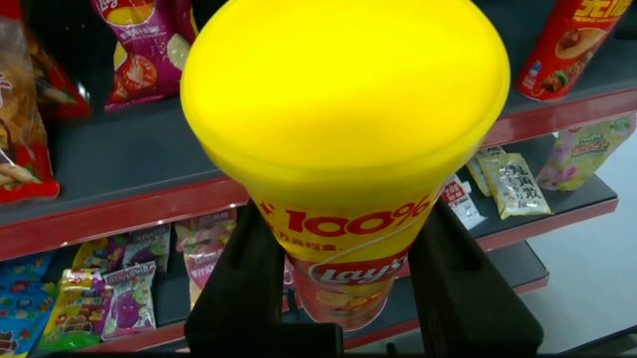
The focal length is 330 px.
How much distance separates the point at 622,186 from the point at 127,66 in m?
2.022

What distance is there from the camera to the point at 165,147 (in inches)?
15.99

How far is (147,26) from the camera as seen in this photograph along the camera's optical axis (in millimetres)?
412

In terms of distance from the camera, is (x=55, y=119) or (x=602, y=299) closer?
(x=55, y=119)

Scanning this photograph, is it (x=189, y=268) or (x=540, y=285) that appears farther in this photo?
(x=540, y=285)

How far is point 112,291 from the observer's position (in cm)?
69.8

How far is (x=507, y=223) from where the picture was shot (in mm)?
807

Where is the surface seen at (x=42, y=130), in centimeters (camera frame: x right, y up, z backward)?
(-34.2, 6.5, -39.7)

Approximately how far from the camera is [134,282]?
69.7cm

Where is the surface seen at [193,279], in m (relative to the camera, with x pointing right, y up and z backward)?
(-0.275, -0.207, -0.702)

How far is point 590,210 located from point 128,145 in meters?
1.061

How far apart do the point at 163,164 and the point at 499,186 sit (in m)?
0.789

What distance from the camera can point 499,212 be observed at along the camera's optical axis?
2.689 feet

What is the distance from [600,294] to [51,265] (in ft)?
6.134

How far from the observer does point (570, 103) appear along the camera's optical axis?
0.440 m

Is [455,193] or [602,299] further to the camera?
[602,299]

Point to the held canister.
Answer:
[343,99]

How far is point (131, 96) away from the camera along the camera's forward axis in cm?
45.5
